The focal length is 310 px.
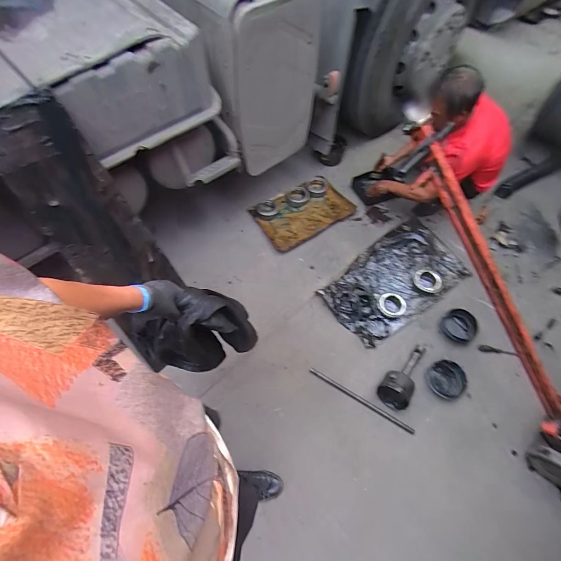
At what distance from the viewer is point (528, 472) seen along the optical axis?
1.22 m

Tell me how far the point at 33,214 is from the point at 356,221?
1.51 meters

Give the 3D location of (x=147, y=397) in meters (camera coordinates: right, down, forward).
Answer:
(-0.108, 0.095, 0.249)

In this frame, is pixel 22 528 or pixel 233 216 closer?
pixel 22 528

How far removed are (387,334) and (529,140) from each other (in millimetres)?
1630

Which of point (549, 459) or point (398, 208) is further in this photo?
point (398, 208)

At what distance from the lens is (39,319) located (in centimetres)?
21.3

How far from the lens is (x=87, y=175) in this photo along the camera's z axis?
2.907 ft

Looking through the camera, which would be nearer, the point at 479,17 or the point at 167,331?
the point at 167,331

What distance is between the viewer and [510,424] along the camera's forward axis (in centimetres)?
129.5

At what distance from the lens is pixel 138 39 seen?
84.5cm

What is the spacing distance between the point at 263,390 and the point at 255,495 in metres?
0.39

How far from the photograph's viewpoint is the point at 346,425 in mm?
1298

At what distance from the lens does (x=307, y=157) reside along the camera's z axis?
198.4 cm

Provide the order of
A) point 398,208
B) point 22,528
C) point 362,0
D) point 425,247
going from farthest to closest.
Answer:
point 398,208
point 425,247
point 362,0
point 22,528

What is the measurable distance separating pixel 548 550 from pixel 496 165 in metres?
1.61

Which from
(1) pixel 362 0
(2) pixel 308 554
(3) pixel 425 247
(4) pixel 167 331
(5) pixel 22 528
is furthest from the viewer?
(3) pixel 425 247

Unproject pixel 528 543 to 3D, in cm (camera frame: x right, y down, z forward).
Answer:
(92.5, 98.2, 114.8)

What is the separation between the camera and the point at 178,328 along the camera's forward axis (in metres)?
0.76

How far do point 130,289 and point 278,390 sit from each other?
95.2 centimetres

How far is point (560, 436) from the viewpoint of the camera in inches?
46.02

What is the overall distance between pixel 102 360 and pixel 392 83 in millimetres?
2168

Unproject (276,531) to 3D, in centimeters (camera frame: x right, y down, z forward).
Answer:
(-1.6, 91.9, 112.4)
